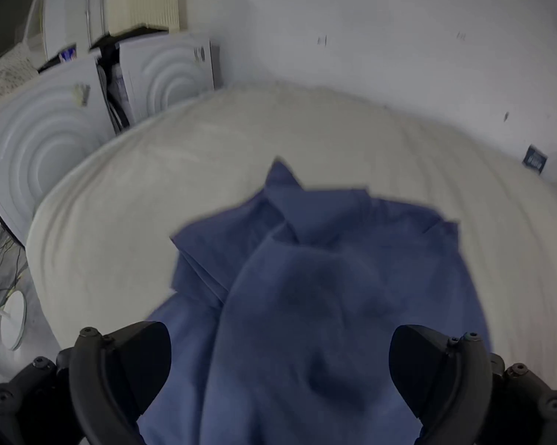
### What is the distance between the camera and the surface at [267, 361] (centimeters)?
Somewhere near 13.7 centimeters.

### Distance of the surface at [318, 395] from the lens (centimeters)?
Around 12.1 centimeters.

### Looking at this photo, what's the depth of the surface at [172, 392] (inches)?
About 4.7 inches.

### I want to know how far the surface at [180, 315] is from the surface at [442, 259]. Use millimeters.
That's roughly 290 millimeters.

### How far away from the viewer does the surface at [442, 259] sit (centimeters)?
It's about 20.1 centimeters away.

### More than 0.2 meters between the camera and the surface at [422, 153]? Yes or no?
yes

